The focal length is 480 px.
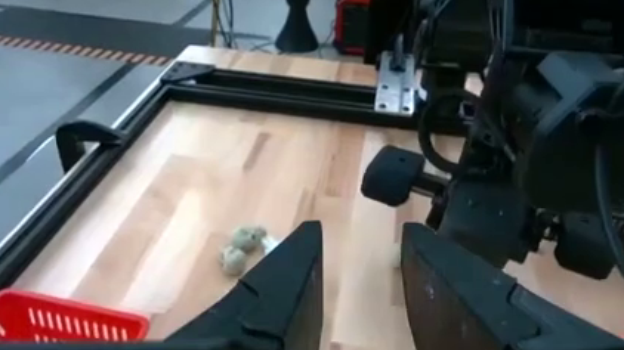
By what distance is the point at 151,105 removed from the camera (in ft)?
2.014

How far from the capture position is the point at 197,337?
0.194 feet

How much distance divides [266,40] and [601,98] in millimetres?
2816

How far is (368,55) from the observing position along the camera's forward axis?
0.947 meters

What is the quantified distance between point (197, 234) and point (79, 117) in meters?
1.947

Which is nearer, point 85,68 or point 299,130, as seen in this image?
point 299,130

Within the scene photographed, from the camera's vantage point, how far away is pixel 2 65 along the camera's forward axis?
2.506 metres

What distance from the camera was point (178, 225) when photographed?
468mm

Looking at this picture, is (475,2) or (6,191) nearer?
(475,2)

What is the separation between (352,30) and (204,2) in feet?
4.207

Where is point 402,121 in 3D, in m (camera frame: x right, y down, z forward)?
(0.117, -0.069, 0.613)

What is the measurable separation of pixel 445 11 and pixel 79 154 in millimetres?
444

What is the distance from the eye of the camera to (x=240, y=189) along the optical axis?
0.513m

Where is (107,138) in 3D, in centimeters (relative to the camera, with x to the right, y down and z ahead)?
(-22.7, -4.1, 53.3)

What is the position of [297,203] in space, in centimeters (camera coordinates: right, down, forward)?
(-1.4, 2.9, 49.9)

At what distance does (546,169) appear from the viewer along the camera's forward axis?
23.6cm

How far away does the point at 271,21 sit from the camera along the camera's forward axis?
313.4 centimetres

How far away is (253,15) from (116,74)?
3.603ft

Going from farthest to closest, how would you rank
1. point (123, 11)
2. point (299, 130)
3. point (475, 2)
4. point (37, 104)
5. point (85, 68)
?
point (123, 11), point (85, 68), point (37, 104), point (299, 130), point (475, 2)

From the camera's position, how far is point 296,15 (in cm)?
269.0

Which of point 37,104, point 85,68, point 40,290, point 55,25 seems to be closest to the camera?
point 40,290

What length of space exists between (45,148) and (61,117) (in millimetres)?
237
